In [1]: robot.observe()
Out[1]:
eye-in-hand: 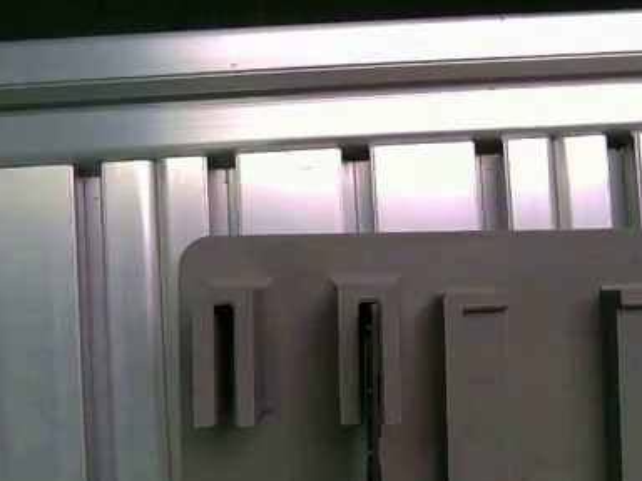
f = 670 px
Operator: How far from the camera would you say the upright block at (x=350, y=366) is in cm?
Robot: 17.3
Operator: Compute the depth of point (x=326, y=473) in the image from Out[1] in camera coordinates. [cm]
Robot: 18.3
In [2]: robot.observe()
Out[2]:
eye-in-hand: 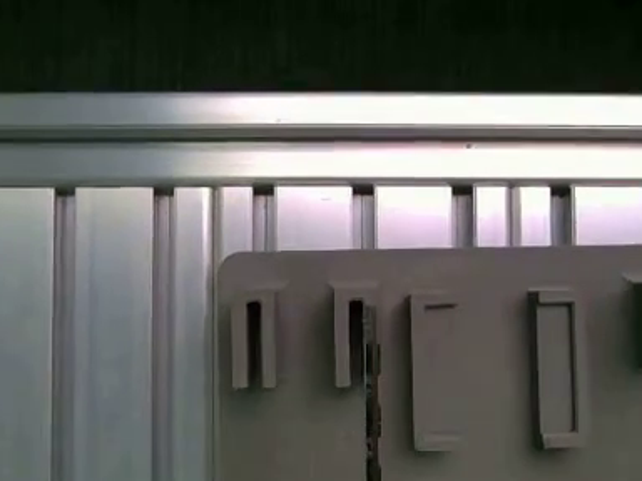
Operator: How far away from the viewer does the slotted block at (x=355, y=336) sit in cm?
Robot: 24.6
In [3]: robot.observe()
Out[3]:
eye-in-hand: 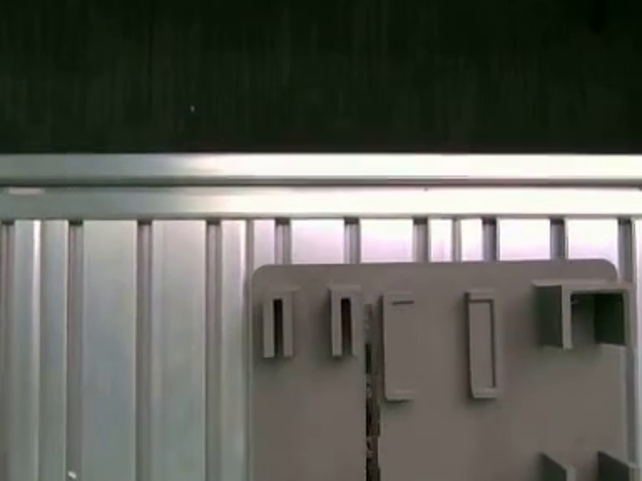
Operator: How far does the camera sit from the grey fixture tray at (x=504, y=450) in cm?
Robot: 36.4
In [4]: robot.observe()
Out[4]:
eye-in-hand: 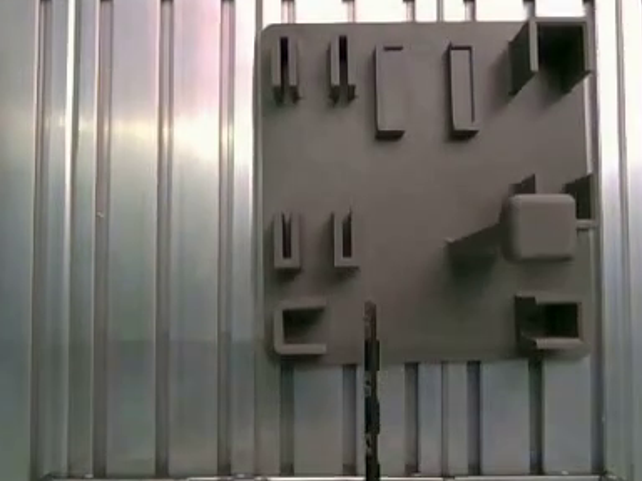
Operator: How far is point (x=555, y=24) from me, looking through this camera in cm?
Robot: 39.3
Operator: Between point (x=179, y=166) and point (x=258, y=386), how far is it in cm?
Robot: 15.0
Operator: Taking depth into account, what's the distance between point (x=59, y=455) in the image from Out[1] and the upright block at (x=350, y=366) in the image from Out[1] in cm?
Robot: 8.9
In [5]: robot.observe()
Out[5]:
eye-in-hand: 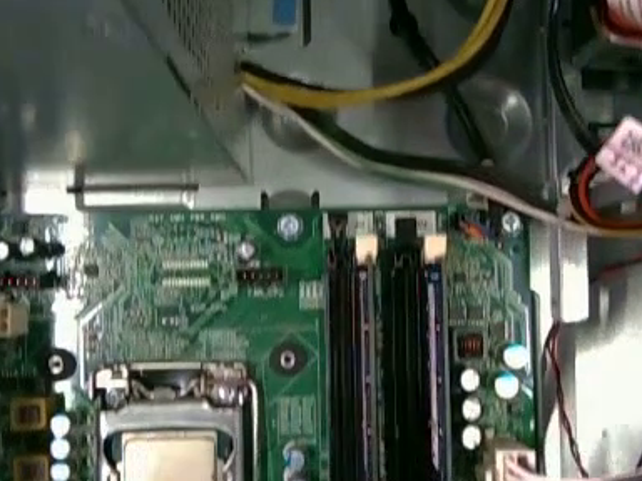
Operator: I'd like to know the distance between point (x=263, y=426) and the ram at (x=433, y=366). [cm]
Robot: 5.9
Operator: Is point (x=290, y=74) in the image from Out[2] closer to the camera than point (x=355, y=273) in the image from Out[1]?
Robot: No
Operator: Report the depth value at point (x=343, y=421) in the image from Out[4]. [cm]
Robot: 41.5
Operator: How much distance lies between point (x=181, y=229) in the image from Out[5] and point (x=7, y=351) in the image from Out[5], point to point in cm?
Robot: 6.9
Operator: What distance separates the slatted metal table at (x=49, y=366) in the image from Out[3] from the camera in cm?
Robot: 37.4
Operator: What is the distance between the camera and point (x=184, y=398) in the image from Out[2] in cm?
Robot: 25.7
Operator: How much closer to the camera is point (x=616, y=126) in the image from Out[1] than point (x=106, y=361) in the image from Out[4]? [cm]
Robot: 22.1
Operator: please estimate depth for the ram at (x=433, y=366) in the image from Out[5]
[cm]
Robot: 19.7
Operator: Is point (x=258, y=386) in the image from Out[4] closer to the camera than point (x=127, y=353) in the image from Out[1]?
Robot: No
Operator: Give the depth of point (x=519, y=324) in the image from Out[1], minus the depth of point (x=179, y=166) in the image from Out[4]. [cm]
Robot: -24.4
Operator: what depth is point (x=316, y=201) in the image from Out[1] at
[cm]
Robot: 19.5
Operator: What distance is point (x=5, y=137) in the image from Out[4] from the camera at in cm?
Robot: 43.1
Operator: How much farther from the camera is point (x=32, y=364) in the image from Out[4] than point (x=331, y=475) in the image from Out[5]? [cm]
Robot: 21.1
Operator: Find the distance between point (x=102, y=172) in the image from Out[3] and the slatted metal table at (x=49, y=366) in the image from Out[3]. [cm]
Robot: 11.4
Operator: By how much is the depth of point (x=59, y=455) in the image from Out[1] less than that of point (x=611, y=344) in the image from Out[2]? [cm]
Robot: 6.4
